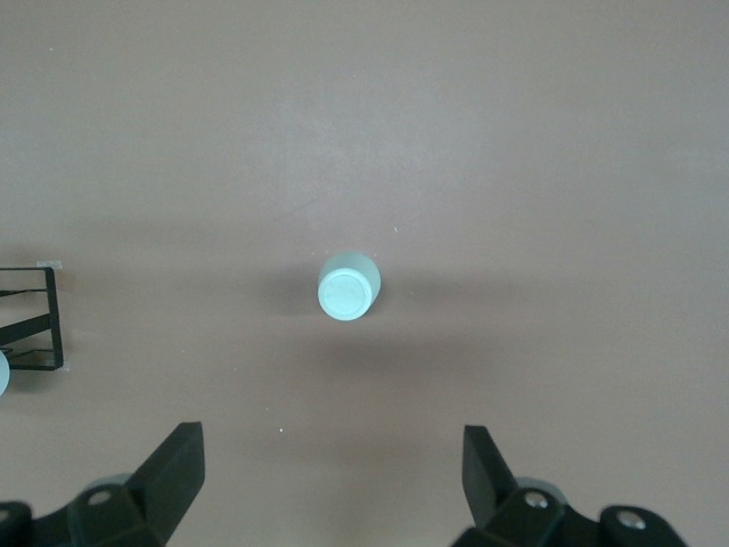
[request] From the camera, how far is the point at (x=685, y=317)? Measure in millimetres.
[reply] Maybe 543mm.
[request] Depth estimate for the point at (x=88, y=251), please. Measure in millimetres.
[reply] It's 543mm away.
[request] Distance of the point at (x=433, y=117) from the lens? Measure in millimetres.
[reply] It's roughly 512mm from the lens.
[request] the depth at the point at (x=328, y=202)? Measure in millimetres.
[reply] It's roughly 529mm from the lens.
